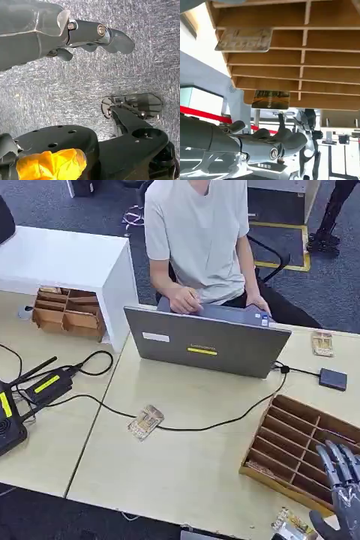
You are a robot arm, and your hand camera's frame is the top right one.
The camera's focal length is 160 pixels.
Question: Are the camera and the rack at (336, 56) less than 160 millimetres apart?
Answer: no

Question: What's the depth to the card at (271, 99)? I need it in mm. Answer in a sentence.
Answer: It's 250 millimetres away.

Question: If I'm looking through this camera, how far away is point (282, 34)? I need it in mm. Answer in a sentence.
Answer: That's 206 millimetres.

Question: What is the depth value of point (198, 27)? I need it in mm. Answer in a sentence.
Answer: The depth is 314 millimetres.

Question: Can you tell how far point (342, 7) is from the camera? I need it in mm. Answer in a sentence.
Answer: That's 178 millimetres.

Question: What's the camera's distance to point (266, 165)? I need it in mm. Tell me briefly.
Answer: Looks like 7404 millimetres.

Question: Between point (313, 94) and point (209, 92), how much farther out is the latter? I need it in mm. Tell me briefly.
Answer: Just about 3439 millimetres.

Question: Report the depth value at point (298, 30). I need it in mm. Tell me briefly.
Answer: Maybe 206 millimetres.

